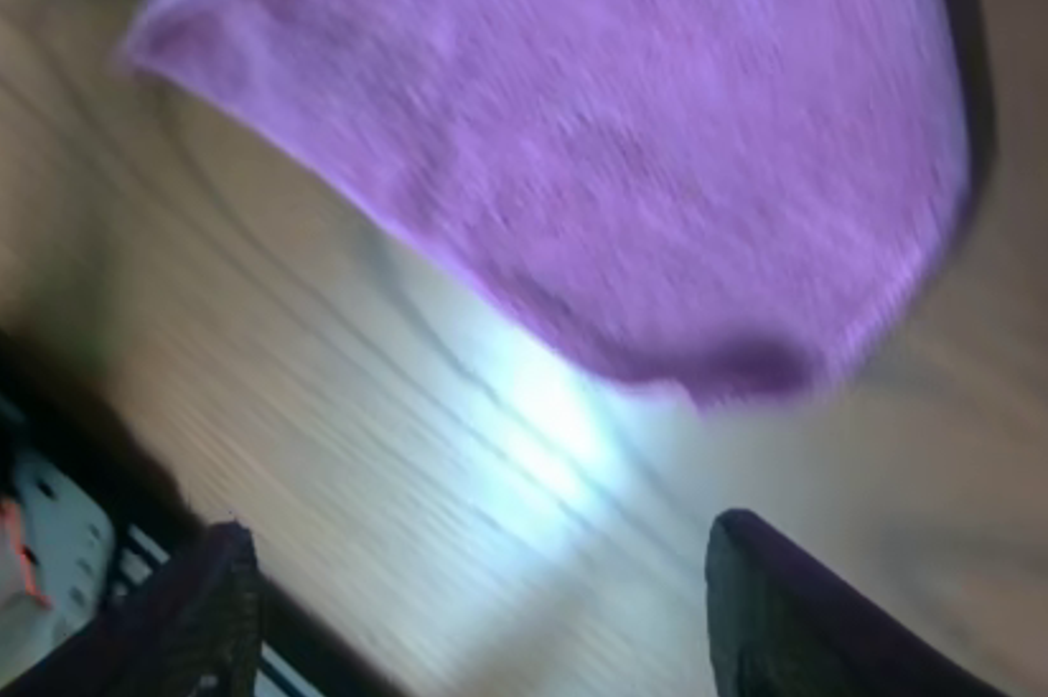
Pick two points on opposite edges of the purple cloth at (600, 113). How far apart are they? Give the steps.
Physical size ≈ 24.1 cm
Edge pixels: (230, 113), (990, 113)
Apparent size = 990 - 230 = 760 px
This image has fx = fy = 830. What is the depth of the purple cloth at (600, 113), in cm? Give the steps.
Distance from the camera = focal length * physical size / apparent size = 830 * 24.1 / 760 = 26.3 cm
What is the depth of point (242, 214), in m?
0.322
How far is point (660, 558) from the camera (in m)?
0.253
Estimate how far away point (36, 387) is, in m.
0.407
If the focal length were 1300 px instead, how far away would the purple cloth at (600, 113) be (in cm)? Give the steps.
Distance from the camera = focal length * physical size / apparent size = 1300 * 24.1 / 760 = 41.2 cm
